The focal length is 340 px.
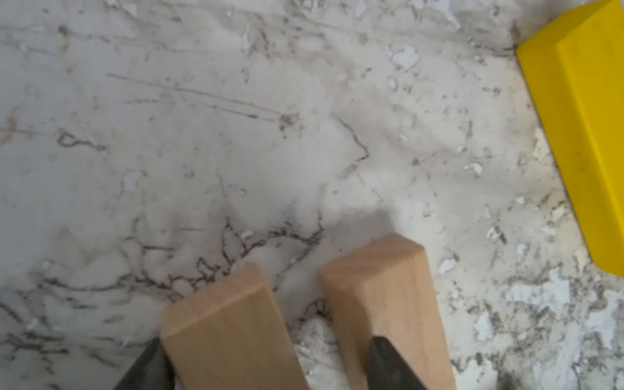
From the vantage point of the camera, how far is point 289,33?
0.10 metres

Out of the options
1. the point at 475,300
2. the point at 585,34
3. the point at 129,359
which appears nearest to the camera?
the point at 129,359

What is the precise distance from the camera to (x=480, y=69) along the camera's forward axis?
123 mm

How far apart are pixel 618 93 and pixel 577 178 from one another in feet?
0.10

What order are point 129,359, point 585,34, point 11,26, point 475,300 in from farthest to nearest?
point 475,300 → point 585,34 → point 129,359 → point 11,26

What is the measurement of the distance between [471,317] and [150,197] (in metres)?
0.12

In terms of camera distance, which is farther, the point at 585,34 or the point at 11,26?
the point at 585,34

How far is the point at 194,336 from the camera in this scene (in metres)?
0.08

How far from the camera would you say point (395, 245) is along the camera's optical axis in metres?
0.11

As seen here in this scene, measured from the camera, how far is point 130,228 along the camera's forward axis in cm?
8.7

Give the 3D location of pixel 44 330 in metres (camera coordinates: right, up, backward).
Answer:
(-0.069, -0.033, -0.084)

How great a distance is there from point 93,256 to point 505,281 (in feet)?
0.46

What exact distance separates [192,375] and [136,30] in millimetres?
81

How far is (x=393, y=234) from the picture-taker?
0.12 metres

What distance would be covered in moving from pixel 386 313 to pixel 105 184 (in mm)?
81

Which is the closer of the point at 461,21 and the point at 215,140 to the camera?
the point at 215,140

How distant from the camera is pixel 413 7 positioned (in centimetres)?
10.9

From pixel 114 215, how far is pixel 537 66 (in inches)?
5.50

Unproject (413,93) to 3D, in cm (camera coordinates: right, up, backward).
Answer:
(3.2, 3.1, -11.4)

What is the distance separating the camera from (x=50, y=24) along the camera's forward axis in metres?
0.07

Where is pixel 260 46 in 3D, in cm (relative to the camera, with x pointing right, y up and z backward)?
(-1.4, 3.9, -9.2)

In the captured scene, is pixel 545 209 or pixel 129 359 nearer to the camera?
pixel 129 359

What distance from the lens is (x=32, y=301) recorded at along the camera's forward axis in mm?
81
